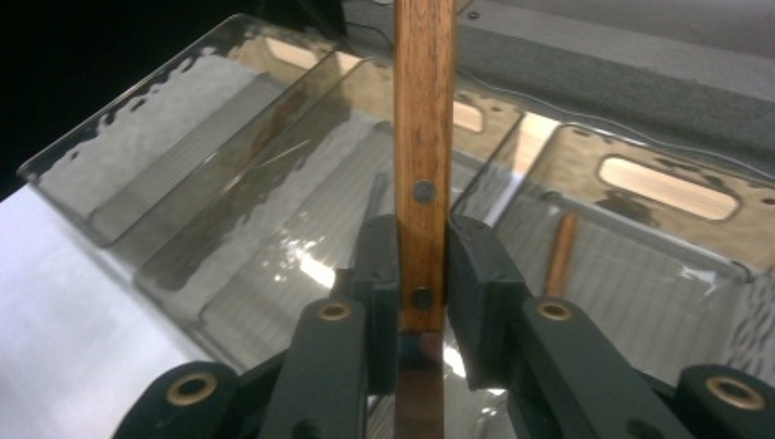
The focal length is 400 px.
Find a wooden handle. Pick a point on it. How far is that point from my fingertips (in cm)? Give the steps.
Where the fingertips would meet: pixel (418, 242), depth ≈ 11.2 cm
Wooden handle: pixel (423, 156), depth ≈ 8.3 cm
Ahead = object depth - fingertip depth = 8.3 - 11.2 = -2.9 cm
Right of the fingertips ≈ -0.1 cm
Down from the fingertips ≈ -2.0 cm
Distance = sqrt(ahead^2 + right^2 + down^2) = sqrt((-2.9)^2 + (-0.1)^2 + (-2.0)^2) = 3.5 cm
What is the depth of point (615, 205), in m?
0.311
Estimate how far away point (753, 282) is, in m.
0.269
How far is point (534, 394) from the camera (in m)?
0.064
